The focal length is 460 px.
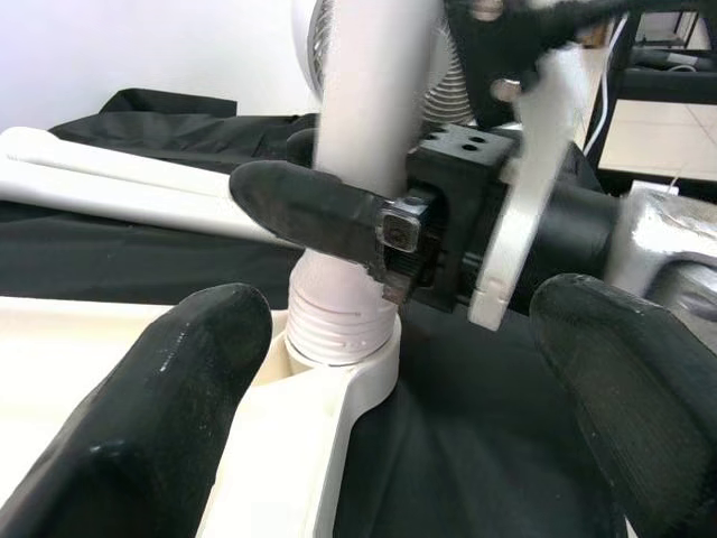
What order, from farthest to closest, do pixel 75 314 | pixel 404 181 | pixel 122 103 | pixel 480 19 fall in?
pixel 122 103
pixel 75 314
pixel 404 181
pixel 480 19

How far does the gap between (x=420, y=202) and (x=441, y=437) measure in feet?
0.344

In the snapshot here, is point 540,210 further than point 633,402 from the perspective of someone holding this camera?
Yes

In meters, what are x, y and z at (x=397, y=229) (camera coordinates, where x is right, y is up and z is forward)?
(0.012, 0.012, 0.136)

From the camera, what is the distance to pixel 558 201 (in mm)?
145

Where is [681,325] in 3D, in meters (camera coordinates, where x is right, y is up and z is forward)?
(0.051, -0.009, 0.070)

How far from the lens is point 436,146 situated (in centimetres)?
14.1

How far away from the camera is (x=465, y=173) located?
0.440 feet

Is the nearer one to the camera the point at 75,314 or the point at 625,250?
the point at 625,250

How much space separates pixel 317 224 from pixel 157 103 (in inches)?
17.87

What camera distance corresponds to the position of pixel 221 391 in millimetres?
74

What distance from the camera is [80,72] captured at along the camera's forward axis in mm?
510

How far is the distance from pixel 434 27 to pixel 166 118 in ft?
1.397

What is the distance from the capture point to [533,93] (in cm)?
12.3

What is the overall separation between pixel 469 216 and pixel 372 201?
0.030 m

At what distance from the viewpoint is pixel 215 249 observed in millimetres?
300

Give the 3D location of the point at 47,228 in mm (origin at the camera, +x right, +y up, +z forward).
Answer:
(-213, 28, 312)

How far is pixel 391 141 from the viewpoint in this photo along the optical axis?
5.86 inches

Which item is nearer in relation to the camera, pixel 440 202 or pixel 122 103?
pixel 440 202

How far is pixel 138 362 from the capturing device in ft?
0.213

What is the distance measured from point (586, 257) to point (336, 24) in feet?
0.347

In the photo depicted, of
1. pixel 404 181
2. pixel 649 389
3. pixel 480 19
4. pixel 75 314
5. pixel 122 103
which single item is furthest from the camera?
pixel 122 103

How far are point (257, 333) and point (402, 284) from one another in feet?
0.230
